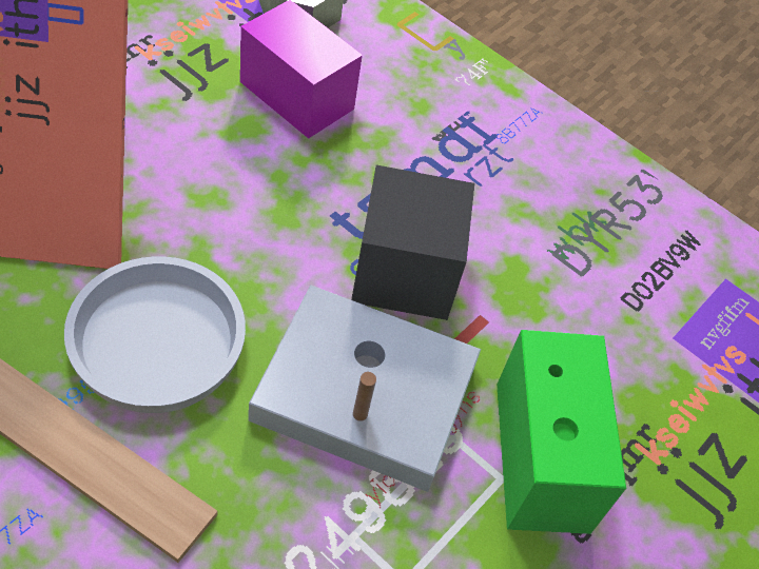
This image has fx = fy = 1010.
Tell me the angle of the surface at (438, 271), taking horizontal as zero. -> 90°
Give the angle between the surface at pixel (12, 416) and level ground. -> 0°
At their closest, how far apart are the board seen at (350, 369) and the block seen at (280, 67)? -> 9.3 centimetres
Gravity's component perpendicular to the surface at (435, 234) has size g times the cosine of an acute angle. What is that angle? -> 0°
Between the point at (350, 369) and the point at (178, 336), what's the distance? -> 7.0 centimetres
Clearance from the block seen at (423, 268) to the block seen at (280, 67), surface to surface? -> 5.7 centimetres
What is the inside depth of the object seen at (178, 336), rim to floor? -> 0.9 centimetres
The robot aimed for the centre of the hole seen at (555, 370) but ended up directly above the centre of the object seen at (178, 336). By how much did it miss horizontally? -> 15.0 centimetres
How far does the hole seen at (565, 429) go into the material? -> 0.5 centimetres
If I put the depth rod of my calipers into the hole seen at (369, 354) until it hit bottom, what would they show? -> 1.1 centimetres
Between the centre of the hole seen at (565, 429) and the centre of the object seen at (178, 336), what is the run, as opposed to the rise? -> 15.7 centimetres
